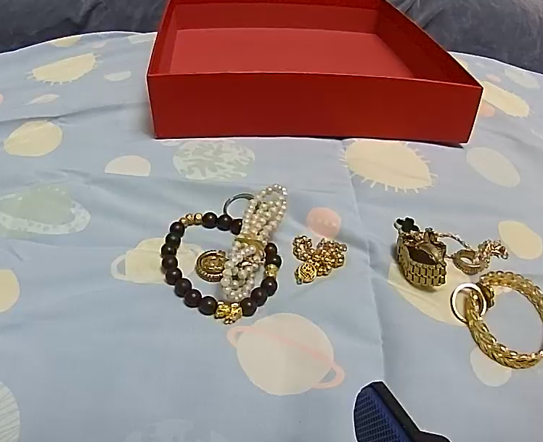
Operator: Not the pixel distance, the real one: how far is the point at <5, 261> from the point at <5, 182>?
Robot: 7.6 cm
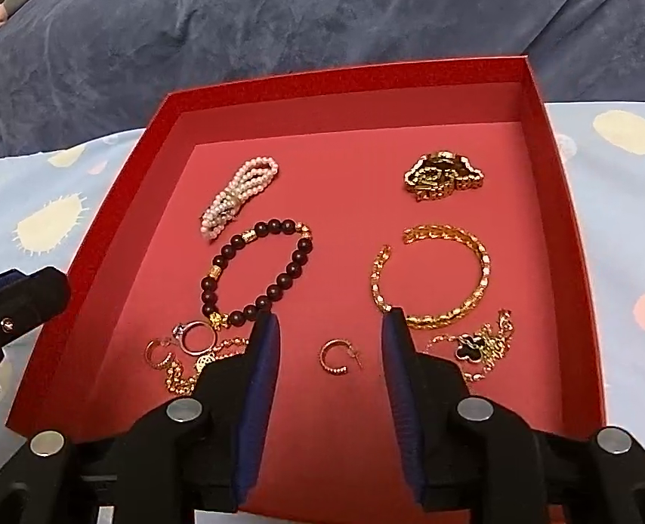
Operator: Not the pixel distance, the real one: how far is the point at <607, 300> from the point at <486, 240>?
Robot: 7.0 cm
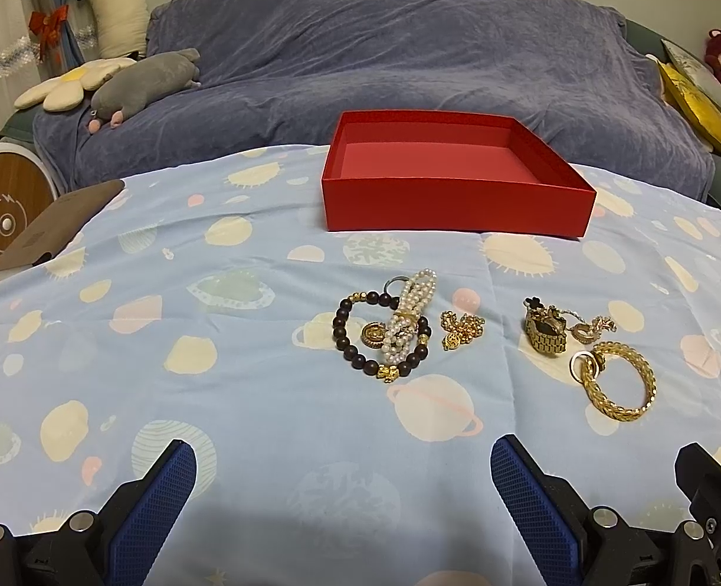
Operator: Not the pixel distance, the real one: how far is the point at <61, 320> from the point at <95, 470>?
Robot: 16.7 cm
